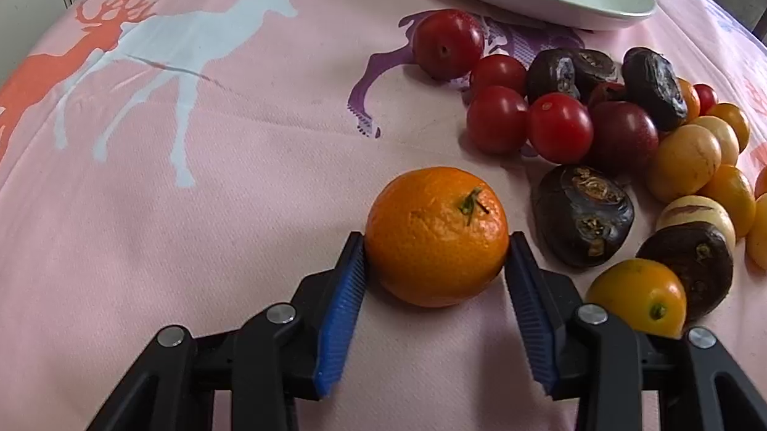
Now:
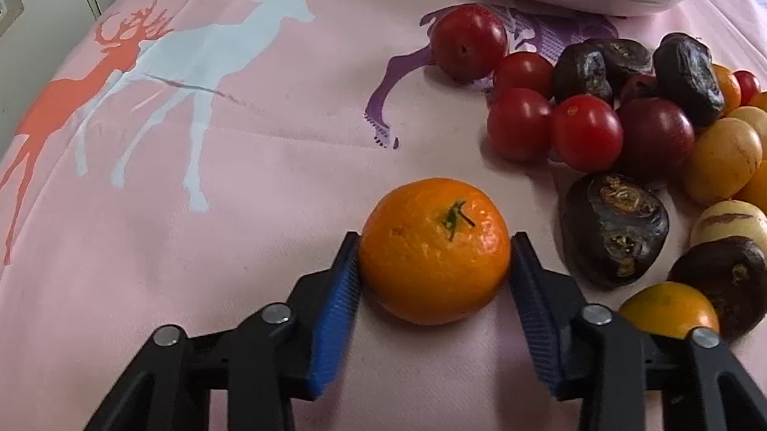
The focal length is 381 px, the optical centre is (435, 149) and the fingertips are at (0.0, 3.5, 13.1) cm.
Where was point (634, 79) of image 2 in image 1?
[602, 85]
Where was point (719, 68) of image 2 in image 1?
[681, 81]
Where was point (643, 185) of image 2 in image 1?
[611, 177]
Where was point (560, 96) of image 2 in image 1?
[534, 96]
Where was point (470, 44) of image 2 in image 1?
[450, 45]
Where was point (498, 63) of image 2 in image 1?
[475, 64]
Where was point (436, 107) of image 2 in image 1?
[415, 102]
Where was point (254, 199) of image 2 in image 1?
[240, 177]
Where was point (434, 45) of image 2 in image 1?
[415, 44]
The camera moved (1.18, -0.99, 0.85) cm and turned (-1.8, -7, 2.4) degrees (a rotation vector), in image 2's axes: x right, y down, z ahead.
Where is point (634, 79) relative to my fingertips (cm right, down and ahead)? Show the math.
Match in image 1: (602, 85)
Lens distortion: too large to triangulate
Estimated depth ≈ 16.8 cm
Right of the camera ≈ 9.9 cm
Down from the camera ≈ -3.5 cm
Offset = (right, down, depth) - fingertips = (9.9, -3.5, 16.8) - (0.0, 3.5, 13.1) = (9.9, -7.0, 3.7) cm
Would closing now pinch that exact spot? no
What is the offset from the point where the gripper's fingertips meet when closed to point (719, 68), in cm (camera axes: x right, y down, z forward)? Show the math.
Match in image 1: (681, 81)
Lens distortion: too large to triangulate
Estimated depth ≈ 17.1 cm
Right of the camera ≈ 16.4 cm
Down from the camera ≈ -4.7 cm
Offset = (right, down, depth) - fingertips = (16.4, -4.7, 17.1) - (0.0, 3.5, 13.1) = (16.4, -8.2, 4.0) cm
Would closing now pinch that exact spot? no
